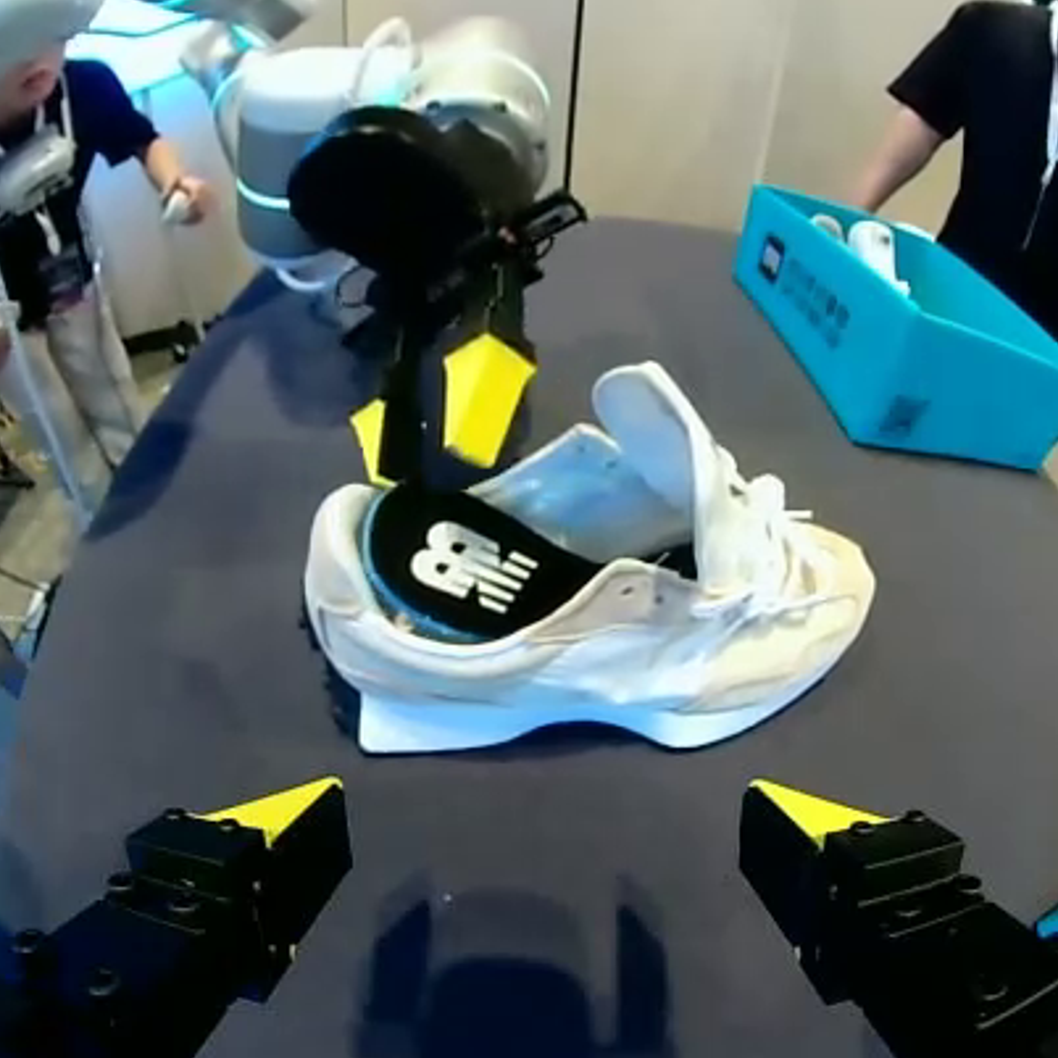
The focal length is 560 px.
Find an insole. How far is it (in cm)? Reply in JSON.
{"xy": [461, 567], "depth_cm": 20.7}
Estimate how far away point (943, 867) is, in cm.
5.9
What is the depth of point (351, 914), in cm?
20.7
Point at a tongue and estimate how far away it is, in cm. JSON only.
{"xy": [659, 430], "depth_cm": 19.0}
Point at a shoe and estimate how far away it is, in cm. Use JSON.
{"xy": [625, 585], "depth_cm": 18.6}
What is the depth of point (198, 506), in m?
0.344
